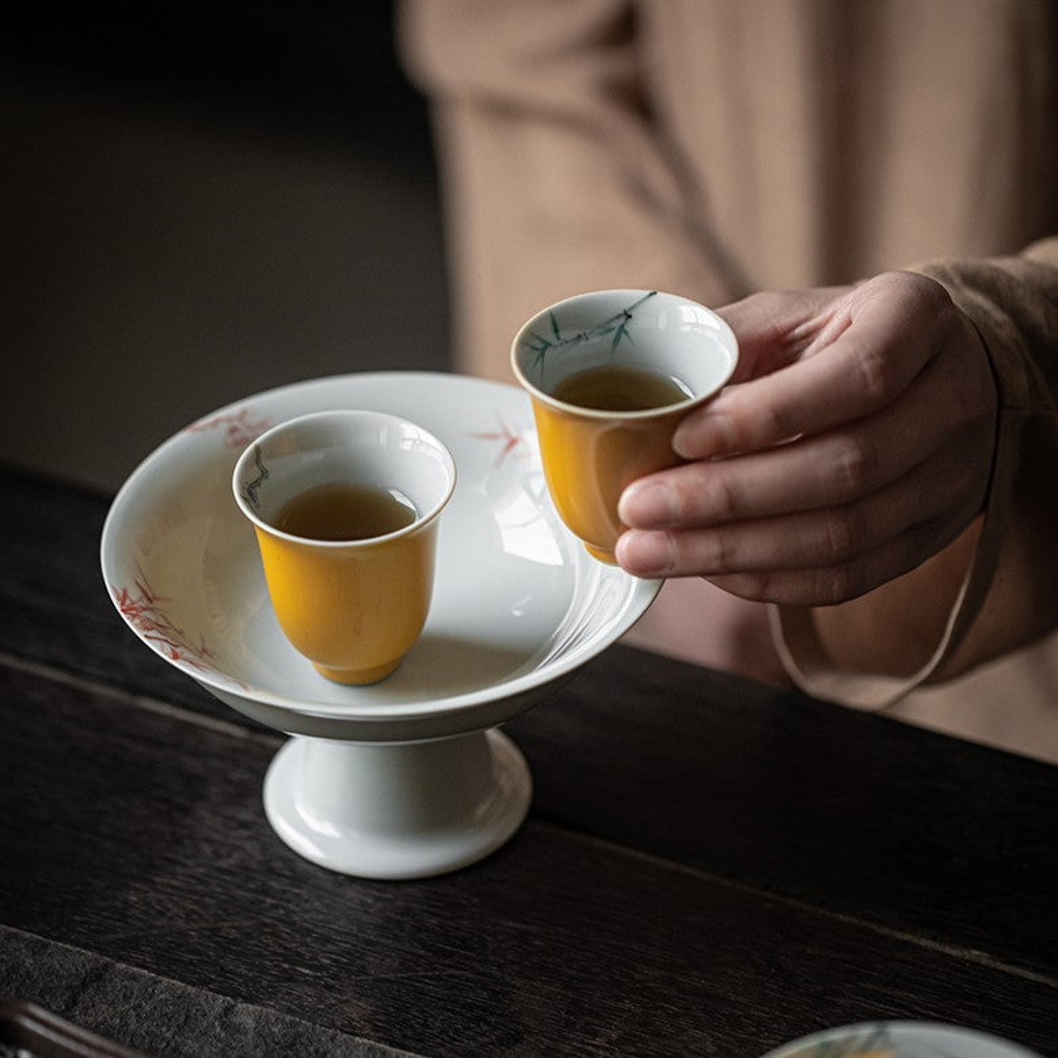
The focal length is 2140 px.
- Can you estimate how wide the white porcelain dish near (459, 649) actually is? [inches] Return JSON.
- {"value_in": 5.6}
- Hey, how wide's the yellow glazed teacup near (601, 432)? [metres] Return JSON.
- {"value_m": 0.068}
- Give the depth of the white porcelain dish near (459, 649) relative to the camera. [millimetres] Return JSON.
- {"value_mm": 619}
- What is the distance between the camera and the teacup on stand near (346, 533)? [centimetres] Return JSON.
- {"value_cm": 60.6}
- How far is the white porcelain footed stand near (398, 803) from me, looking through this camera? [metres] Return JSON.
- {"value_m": 0.615}
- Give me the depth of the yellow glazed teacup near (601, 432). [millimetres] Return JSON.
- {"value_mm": 556}
